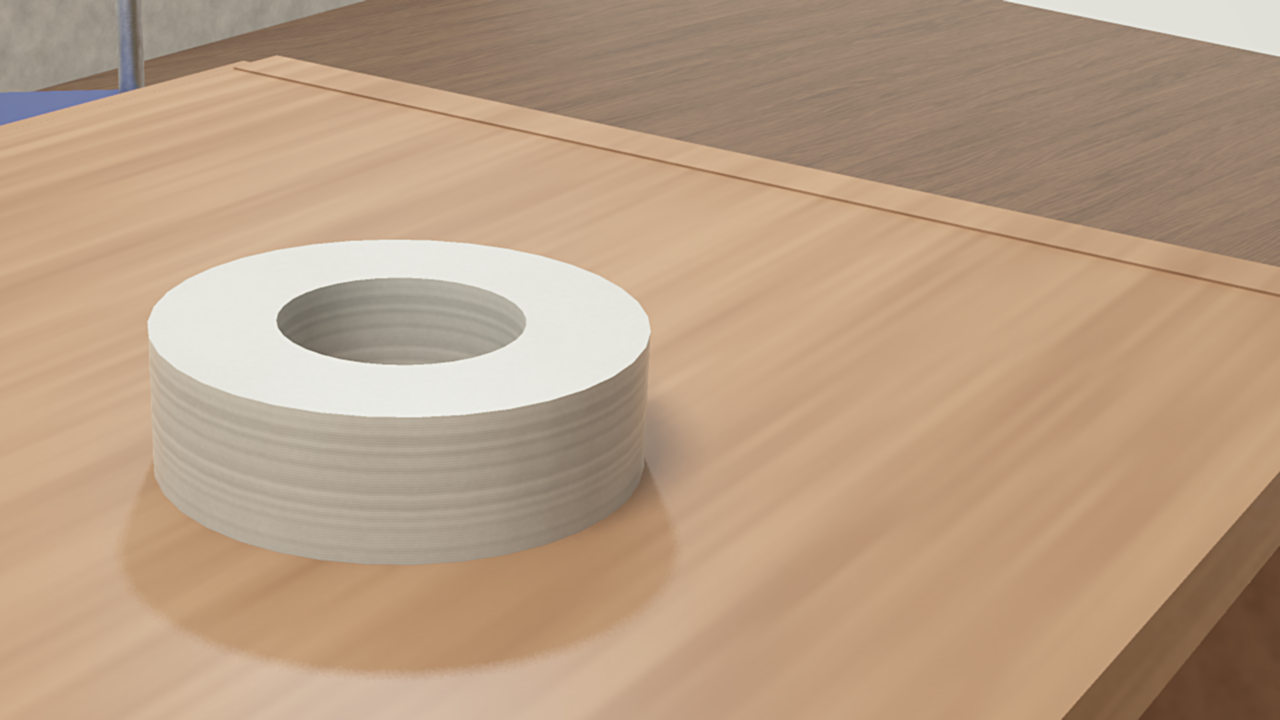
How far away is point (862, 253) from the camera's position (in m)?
0.37

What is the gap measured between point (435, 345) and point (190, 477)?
0.05 m

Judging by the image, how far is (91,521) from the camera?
10.36 inches

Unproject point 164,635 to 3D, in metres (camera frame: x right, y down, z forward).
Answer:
(-0.052, 0.030, 0.238)

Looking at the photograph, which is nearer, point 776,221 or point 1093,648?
point 1093,648

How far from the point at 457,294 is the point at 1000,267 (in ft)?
0.38

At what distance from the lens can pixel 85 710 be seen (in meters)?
0.22

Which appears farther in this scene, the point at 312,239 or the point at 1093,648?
the point at 312,239

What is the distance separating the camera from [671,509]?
273 millimetres

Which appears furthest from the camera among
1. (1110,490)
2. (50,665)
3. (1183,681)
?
(1183,681)

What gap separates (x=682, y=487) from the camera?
0.918 ft

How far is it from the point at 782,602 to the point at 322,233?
0.14 meters

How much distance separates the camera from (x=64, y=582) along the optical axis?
0.25m

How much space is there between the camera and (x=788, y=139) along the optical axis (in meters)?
4.04

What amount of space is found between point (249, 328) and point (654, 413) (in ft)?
0.20

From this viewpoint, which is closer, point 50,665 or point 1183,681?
point 50,665

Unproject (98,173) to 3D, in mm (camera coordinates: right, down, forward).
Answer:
(-99, -34, 395)

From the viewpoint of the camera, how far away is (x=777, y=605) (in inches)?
9.87

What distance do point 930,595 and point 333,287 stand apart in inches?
3.58

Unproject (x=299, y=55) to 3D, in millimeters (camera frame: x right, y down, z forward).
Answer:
(-701, -627, 4464)

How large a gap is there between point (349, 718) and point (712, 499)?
0.07 metres

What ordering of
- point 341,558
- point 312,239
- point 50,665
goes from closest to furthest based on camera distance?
1. point 50,665
2. point 341,558
3. point 312,239

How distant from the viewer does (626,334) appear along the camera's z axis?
27.7cm
